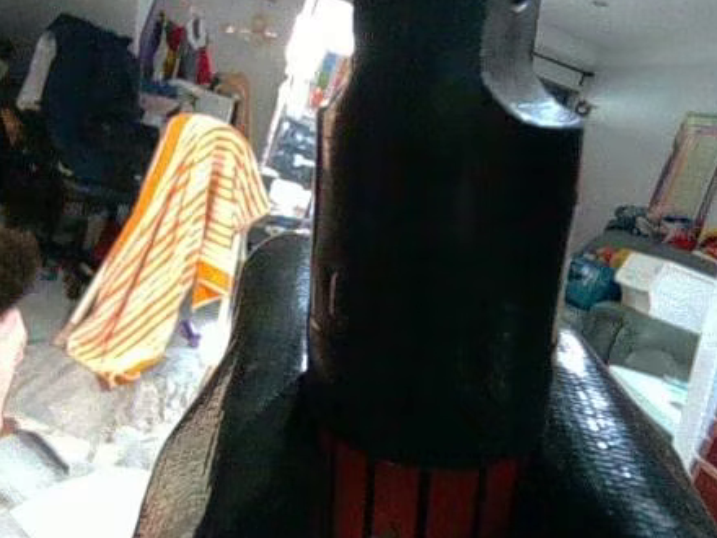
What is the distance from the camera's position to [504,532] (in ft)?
0.20

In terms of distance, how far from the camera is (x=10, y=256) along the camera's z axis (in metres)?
1.36

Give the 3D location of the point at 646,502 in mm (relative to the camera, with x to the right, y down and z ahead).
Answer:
(24, 19, 55)

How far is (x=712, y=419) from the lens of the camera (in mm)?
592

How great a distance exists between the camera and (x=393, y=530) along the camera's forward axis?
61 millimetres

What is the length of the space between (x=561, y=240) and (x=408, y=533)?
3.0 centimetres

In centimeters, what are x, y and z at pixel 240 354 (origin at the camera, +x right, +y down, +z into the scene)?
(-1.2, 0.9, 6.8)

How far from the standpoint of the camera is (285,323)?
0.07 m

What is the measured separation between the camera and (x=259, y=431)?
0.06 meters

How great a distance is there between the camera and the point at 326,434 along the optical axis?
0.06 m

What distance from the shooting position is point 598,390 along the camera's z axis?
0.214 ft

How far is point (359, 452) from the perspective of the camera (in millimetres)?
59

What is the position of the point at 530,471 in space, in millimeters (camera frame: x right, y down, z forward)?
(16, 18, 61)
